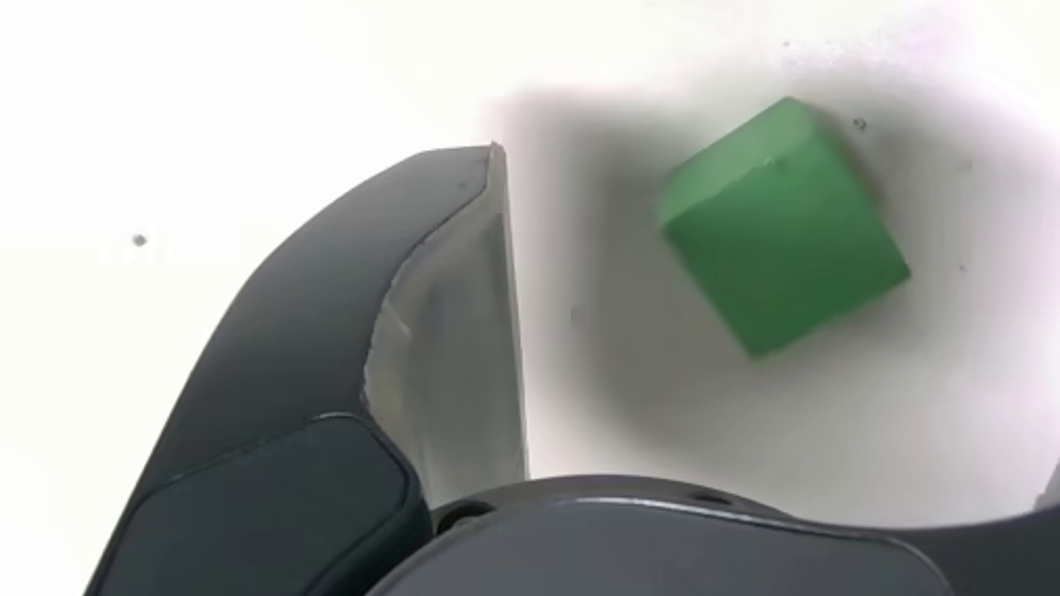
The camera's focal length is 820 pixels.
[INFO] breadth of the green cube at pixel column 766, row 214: 4.0 centimetres.
